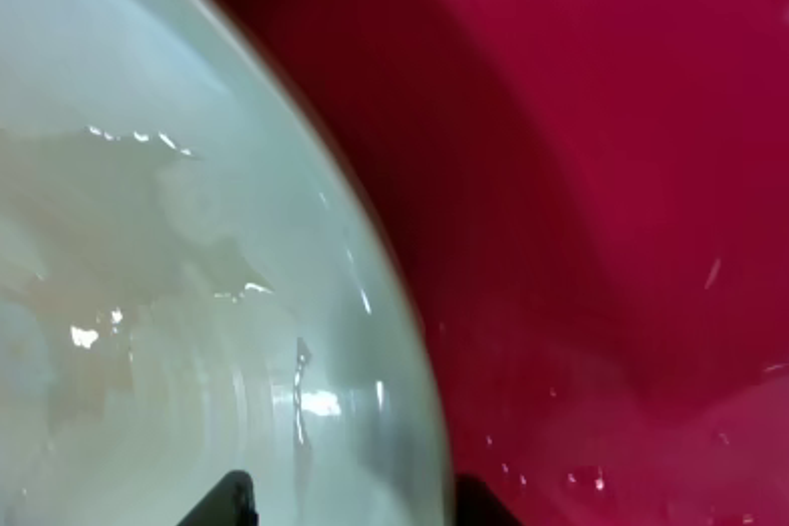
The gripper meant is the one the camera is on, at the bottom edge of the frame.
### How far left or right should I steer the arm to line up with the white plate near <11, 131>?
left: 2.2 inches

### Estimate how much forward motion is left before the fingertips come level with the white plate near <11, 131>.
1.3 inches

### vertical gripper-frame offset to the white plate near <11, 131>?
up: 1.8 inches

